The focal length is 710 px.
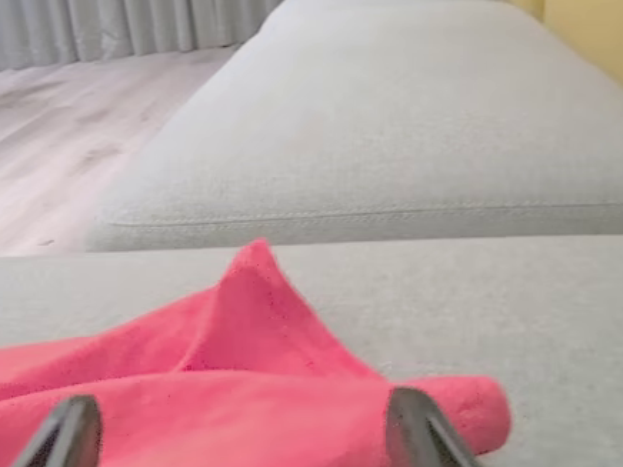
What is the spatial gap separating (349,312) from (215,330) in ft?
0.269

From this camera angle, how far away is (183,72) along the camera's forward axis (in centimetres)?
317.4

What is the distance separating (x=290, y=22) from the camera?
4.866 feet

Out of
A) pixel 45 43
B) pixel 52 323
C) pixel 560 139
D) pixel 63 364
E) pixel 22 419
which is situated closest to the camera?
pixel 22 419

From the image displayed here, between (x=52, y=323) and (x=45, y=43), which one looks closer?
(x=52, y=323)

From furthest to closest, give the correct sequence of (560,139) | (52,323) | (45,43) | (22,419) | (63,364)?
(45,43) → (560,139) → (52,323) → (63,364) → (22,419)

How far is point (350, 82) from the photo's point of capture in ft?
2.798

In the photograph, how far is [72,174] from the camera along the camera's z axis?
6.274ft

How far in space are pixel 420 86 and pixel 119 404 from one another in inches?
26.05

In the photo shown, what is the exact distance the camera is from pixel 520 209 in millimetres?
573

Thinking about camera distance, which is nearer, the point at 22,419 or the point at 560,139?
the point at 22,419

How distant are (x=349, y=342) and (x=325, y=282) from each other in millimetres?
67

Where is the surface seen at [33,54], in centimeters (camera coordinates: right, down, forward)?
(-146.3, -93.5, 378.0)

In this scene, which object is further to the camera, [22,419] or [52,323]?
[52,323]

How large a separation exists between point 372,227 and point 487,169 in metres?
0.104

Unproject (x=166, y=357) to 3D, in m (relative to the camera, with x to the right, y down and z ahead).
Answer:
(-0.056, 0.048, 0.268)

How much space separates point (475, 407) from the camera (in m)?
0.207

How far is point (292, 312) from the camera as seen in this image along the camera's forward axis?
283mm

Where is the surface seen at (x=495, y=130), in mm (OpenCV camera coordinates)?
(158, -86, 661)

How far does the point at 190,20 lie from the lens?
368.7 centimetres

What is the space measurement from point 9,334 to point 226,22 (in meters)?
3.525

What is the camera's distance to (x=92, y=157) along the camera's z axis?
2059 mm

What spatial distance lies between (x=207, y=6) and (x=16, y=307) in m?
3.503
